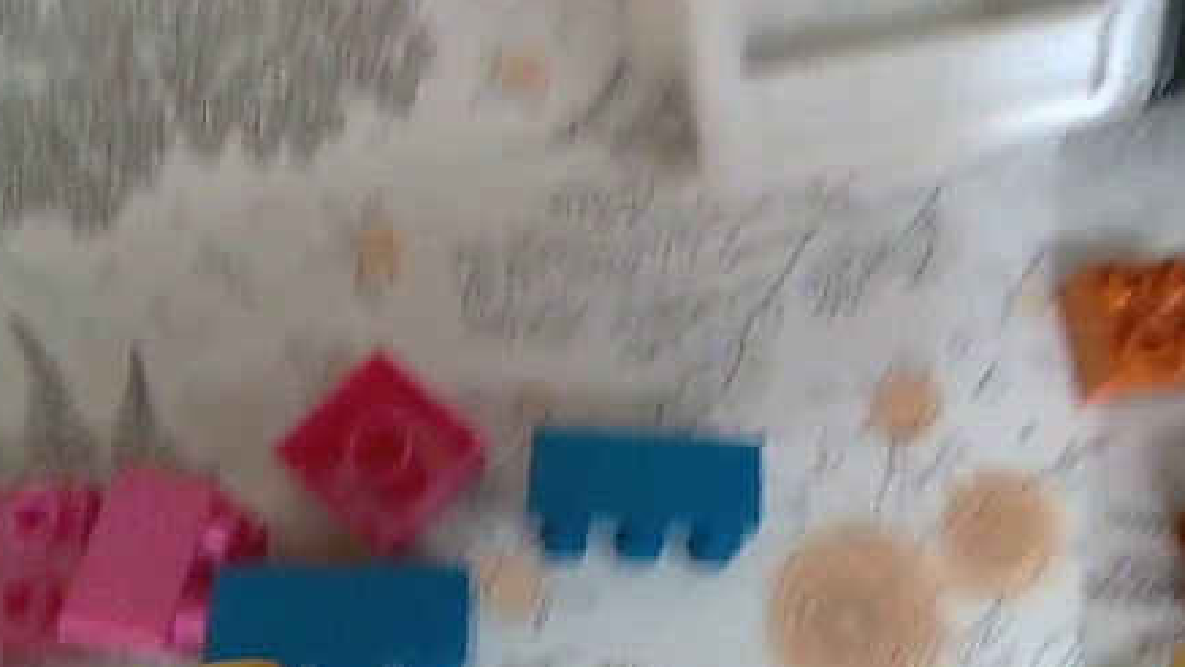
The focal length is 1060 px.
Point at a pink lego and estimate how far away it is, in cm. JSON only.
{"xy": [380, 451], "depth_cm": 22.1}
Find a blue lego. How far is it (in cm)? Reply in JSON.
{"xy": [638, 486], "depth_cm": 21.5}
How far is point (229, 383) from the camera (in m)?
0.242
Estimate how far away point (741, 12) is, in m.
0.297
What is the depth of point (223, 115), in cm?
26.6
